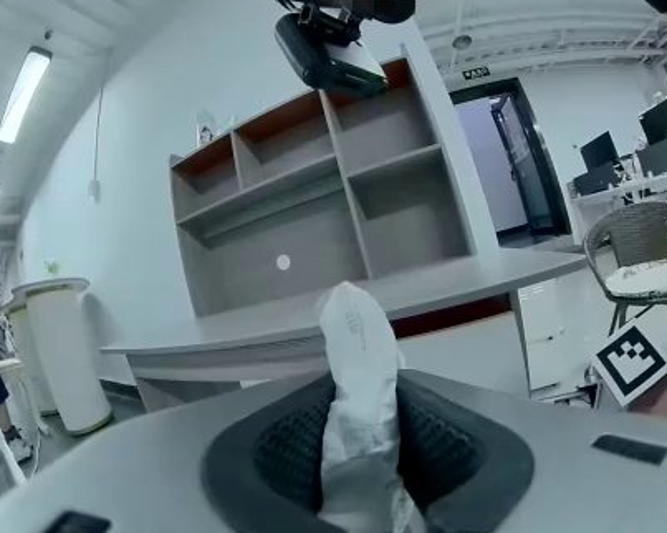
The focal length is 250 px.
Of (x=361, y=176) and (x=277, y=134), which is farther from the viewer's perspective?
(x=277, y=134)

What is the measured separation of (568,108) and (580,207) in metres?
1.540

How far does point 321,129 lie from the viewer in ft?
2.459

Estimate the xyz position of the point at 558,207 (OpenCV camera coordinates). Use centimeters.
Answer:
(312.0, -79.0, 258.4)

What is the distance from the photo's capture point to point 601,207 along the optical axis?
2.016 metres

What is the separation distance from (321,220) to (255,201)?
233 millimetres

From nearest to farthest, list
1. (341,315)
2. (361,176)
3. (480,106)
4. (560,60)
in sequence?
(341,315) → (361,176) → (560,60) → (480,106)

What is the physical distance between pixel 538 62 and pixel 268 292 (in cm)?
439.2

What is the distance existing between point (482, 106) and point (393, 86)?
13.332 feet

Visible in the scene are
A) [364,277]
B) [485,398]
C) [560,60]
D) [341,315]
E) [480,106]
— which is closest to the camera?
[485,398]

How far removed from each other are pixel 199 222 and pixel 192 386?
55.0 cm

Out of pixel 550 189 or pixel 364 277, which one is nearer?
pixel 364 277

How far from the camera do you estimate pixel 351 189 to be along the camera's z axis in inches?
24.74

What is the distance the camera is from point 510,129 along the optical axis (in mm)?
2951

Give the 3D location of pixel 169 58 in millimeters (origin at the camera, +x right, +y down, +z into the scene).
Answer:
(-938, -1093, 997)

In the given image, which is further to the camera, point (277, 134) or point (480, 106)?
point (480, 106)

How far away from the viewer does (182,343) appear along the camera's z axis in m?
0.414

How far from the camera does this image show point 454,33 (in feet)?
5.850

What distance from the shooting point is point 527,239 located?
318.3cm

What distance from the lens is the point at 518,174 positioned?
123.97 inches

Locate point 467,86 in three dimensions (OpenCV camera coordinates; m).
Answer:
(1.852, -2.579, 2.715)

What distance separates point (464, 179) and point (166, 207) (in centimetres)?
121.0

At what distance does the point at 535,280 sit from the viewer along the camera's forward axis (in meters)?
0.212
